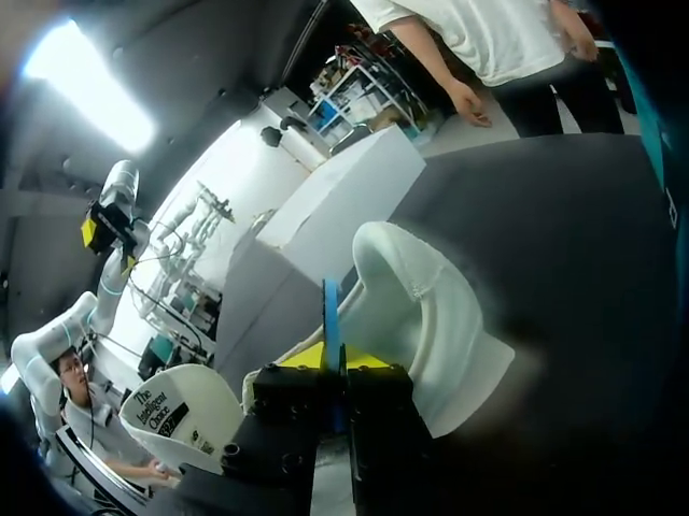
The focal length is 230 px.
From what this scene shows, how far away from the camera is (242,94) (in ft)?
12.183

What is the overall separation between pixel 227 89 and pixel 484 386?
18.424 ft

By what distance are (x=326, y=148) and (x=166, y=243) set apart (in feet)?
13.709

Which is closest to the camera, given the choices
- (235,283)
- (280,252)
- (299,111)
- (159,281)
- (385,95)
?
(280,252)

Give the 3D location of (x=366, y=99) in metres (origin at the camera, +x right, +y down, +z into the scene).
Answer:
(0.438, -2.424, 2.774)

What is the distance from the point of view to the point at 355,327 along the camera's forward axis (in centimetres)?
14.6

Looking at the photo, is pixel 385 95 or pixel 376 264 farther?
pixel 385 95

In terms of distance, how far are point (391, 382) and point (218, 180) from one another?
16.286 feet

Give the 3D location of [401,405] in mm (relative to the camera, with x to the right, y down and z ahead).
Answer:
(22, 51, 66)

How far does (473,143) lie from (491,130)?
27.6 centimetres

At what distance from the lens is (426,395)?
0.269ft

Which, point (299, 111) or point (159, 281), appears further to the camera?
point (299, 111)

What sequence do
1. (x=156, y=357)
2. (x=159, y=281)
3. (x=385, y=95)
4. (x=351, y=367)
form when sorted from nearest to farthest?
(x=351, y=367) < (x=159, y=281) < (x=156, y=357) < (x=385, y=95)

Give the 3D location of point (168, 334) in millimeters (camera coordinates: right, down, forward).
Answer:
(-1676, 738, 1714)

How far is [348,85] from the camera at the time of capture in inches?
107.55

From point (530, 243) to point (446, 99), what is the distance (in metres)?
3.913

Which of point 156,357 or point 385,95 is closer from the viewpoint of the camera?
point 156,357

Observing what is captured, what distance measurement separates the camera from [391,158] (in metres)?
0.337

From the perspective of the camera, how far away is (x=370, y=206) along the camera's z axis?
0.333 m

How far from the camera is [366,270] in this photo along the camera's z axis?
4.90 inches

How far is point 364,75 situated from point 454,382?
11.704 ft

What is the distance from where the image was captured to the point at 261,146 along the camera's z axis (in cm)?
419.4

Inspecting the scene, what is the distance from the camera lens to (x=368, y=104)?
2.844m
